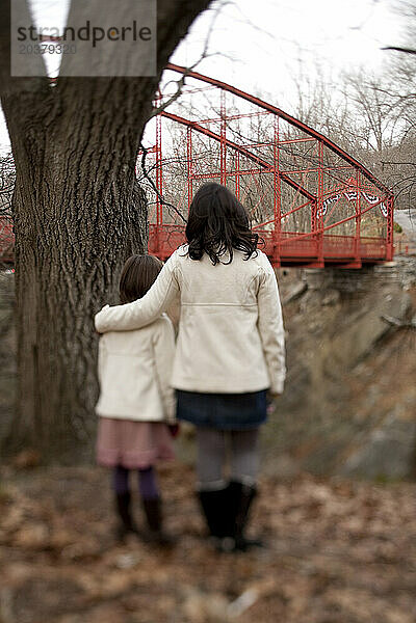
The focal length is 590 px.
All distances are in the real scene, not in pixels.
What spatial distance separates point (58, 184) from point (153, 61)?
3.08 ft

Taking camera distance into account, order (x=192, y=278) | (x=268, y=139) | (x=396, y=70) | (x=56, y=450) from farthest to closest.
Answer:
(x=268, y=139), (x=396, y=70), (x=56, y=450), (x=192, y=278)

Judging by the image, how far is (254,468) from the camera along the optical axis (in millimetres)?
2518

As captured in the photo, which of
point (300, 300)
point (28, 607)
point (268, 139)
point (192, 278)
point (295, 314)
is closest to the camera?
point (28, 607)

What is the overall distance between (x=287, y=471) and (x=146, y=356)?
5.11ft

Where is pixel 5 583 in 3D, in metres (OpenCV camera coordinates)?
(-0.78, 1.05, 2.28)

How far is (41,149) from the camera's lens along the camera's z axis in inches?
140

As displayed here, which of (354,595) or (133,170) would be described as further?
(133,170)

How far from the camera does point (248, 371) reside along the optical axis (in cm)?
248

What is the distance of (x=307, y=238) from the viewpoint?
14523 mm

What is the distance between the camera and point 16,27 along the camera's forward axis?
11.2ft

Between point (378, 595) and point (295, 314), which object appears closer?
point (378, 595)

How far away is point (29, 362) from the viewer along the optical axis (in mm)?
3734

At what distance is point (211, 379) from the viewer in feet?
8.12

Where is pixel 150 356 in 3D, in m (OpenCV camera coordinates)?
(-0.25, 0.20, 2.60)

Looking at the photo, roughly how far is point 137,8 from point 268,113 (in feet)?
21.6

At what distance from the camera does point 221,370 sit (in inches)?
97.3

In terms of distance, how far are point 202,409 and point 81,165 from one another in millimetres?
1819

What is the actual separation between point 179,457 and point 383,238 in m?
12.3

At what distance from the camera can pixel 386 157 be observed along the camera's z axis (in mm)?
9438

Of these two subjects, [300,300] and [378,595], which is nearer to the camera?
[378,595]

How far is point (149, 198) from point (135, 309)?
5.49 meters

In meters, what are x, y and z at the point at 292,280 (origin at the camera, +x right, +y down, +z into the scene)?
(2.21, -0.80, 15.41)
